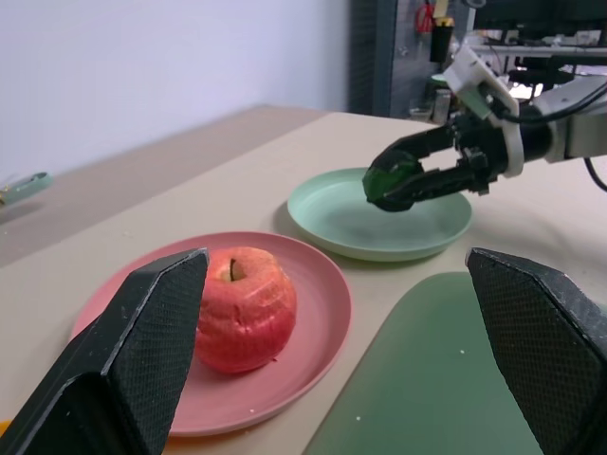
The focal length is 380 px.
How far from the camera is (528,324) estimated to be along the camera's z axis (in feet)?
0.242

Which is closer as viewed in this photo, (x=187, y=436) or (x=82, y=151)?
(x=187, y=436)

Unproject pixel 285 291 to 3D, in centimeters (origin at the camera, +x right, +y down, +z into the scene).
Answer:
(-1.1, 3.7, 22.4)

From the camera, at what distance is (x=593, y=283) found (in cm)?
30.4

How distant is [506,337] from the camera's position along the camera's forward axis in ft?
0.270

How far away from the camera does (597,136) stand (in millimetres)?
295

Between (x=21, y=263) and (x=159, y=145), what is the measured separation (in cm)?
35.5

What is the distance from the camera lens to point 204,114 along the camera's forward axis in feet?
2.484

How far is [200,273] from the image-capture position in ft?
0.305

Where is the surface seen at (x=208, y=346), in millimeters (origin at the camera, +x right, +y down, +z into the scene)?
(-53, 66, 210)

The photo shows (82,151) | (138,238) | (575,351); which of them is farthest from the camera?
(82,151)

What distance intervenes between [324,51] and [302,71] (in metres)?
0.137

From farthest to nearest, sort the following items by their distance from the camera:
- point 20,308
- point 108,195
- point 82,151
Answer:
point 82,151, point 108,195, point 20,308

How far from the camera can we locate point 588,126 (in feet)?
0.962

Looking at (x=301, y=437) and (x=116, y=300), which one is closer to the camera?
(x=116, y=300)

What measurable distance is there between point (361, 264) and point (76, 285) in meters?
0.251

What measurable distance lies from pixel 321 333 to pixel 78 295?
208 mm

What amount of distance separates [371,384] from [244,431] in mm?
79

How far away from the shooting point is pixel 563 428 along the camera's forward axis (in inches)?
2.56

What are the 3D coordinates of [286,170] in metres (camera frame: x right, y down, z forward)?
(-0.023, -0.086, 0.539)

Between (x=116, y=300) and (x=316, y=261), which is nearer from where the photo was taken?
(x=116, y=300)

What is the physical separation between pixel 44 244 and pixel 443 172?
402 mm

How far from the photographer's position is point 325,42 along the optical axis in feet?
3.563
